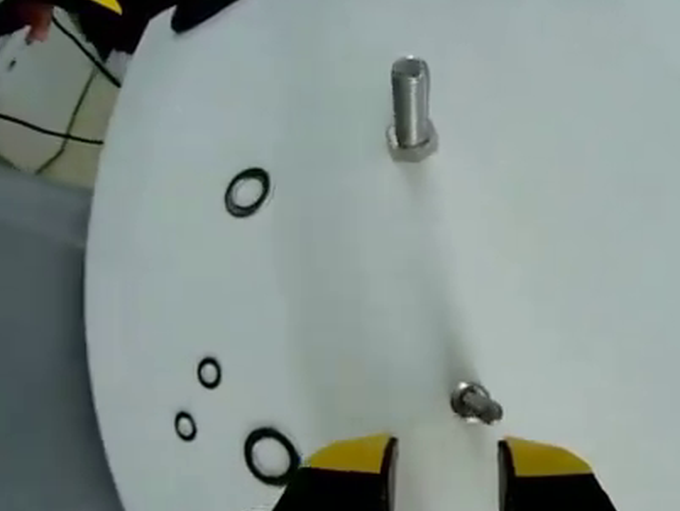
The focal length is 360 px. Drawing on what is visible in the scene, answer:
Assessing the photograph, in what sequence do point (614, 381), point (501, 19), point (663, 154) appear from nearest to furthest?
point (614, 381), point (663, 154), point (501, 19)

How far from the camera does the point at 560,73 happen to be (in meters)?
0.221

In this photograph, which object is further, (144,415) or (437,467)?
(144,415)

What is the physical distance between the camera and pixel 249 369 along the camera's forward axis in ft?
0.641

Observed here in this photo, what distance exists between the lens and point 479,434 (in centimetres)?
15.8

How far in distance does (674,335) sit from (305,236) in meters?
0.240

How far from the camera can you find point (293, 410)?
18.3 centimetres

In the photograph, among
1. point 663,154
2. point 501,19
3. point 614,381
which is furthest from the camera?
point 501,19

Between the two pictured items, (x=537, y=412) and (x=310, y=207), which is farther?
(x=310, y=207)

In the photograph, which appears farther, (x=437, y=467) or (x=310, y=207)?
(x=310, y=207)

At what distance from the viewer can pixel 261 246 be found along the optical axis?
0.218 meters

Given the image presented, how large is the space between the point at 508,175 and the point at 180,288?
0.221m

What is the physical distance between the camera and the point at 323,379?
0.185 m

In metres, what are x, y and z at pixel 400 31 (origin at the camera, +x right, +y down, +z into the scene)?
(0.038, -0.192, 0.262)

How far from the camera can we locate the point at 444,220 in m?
0.199

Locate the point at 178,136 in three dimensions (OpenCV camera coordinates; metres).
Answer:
(-0.140, -0.099, 0.269)

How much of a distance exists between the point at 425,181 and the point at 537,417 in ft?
0.493

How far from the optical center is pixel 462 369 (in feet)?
0.561

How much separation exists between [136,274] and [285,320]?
128 mm

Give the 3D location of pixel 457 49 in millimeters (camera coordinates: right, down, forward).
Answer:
(83, -168, 244)

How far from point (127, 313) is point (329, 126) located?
0.634 ft

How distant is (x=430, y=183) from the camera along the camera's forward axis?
208mm

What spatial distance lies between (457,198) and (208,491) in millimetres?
236
